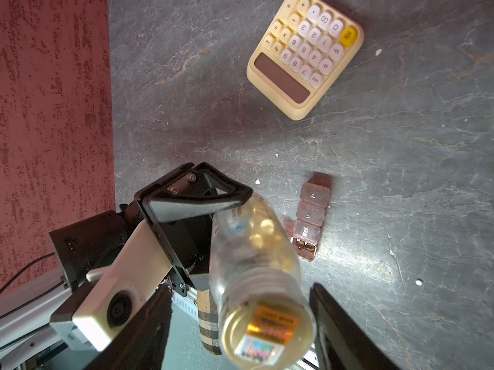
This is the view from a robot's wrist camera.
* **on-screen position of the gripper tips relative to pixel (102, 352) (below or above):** above
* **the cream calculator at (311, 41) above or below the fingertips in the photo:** above
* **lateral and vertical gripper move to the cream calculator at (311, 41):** right 10.4 centimeters and up 11.7 centimeters
